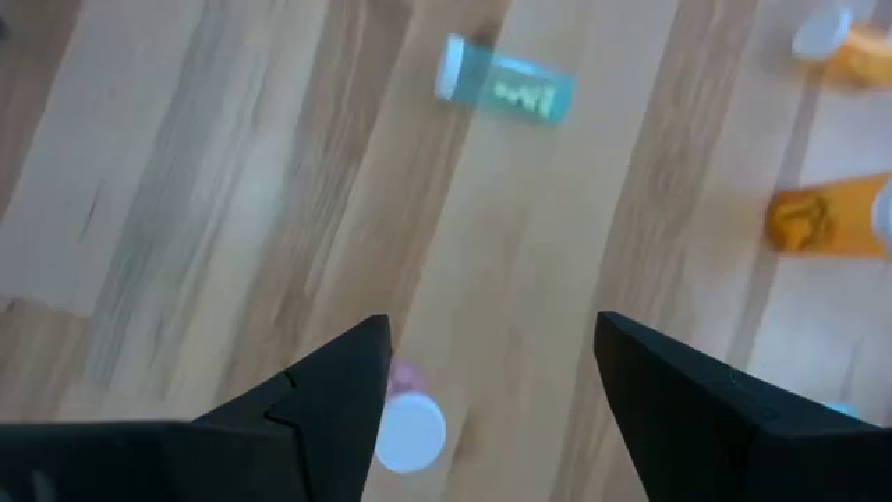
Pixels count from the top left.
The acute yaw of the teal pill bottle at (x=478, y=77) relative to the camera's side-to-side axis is 10 deg.
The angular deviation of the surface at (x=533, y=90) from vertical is 78 deg.
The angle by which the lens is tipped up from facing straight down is 10 deg.
